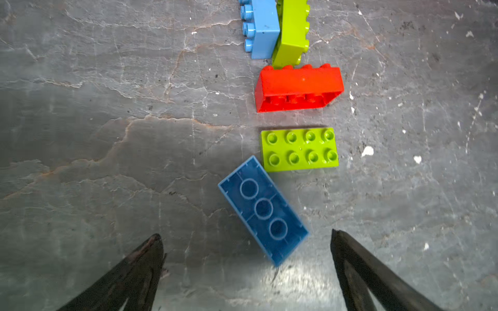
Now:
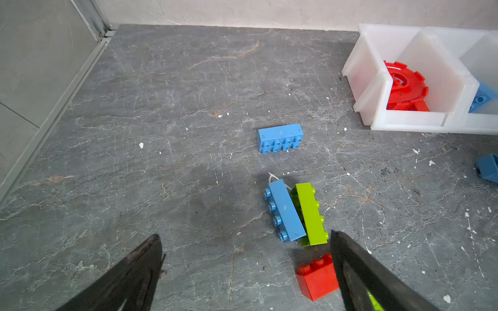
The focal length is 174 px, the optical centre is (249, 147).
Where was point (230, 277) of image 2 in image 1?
[172, 73]
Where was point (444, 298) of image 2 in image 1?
[415, 157]
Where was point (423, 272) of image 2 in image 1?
[404, 131]
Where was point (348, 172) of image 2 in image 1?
[360, 11]
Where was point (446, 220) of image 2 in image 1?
[455, 94]
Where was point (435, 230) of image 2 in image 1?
[437, 99]
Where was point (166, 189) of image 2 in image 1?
out of view
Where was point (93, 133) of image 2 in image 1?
out of view
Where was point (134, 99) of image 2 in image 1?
out of view
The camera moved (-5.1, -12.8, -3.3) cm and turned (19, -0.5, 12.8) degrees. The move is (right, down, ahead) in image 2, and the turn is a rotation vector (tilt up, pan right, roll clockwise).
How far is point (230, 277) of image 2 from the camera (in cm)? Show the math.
Match in image 1: (172, 73)
Lens distortion: small, but non-square pixels can throw off triangulation
Depth ≈ 19.4 cm
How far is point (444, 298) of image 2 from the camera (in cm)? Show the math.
Match in image 1: (415, 157)
Lens distortion: small, but non-square pixels can throw off triangulation
Depth ≈ 19.1 cm
